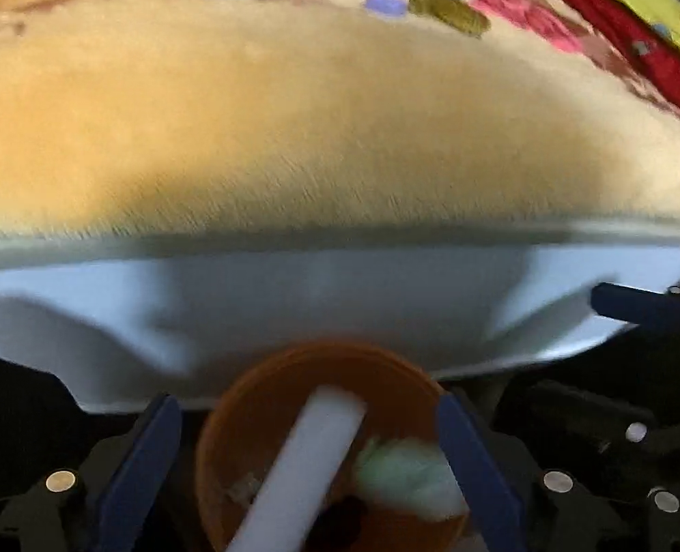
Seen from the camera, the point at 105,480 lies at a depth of 66 mm.
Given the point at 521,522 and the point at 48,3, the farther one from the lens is the point at 48,3.
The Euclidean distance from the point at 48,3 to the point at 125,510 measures 344 mm.
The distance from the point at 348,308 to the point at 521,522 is 284 mm.
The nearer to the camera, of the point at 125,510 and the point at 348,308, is the point at 125,510.
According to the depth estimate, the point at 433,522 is 347 mm from the camera.
